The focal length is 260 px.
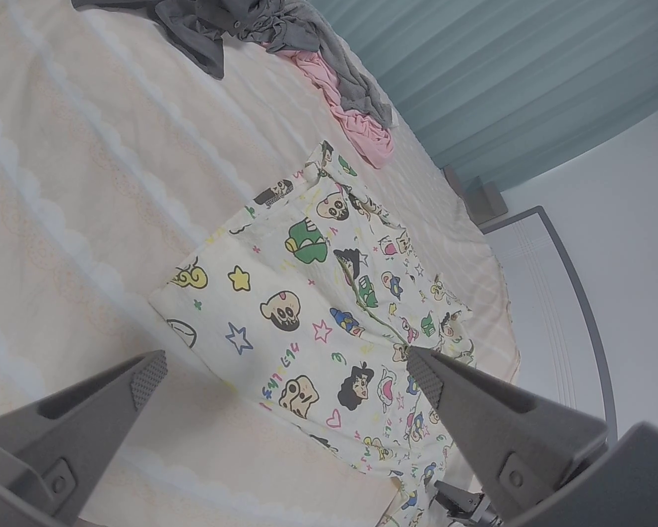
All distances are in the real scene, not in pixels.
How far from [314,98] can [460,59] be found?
1.215m

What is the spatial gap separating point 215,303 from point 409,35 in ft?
5.041

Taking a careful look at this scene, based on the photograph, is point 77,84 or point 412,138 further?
point 412,138

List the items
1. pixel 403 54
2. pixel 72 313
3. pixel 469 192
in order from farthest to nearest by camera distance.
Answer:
pixel 469 192, pixel 403 54, pixel 72 313

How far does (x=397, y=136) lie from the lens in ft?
2.763

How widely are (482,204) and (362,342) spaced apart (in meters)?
1.617

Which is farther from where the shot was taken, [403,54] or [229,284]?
[403,54]

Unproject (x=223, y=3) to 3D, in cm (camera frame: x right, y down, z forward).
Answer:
(-12.3, -33.1, 20.7)

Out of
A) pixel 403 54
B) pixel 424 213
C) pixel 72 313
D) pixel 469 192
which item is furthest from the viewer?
pixel 469 192

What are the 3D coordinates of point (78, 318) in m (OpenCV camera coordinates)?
(-0.143, 0.038, 0.106)

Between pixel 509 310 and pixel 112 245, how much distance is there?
1219 mm

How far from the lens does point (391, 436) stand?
30.6 cm

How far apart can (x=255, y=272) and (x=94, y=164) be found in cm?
15.8

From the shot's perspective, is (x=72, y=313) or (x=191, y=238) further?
(x=191, y=238)

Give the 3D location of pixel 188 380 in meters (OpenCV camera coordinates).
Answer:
(-0.091, 0.082, 0.152)

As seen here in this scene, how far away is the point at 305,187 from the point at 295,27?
0.341 m

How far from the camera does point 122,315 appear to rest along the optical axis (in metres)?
0.128

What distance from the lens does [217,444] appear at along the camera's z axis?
153mm

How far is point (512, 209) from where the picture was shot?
146.9 cm

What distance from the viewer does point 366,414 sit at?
0.920 ft

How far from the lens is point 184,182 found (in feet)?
0.612

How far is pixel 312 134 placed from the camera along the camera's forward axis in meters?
0.375

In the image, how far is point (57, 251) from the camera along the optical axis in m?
0.102
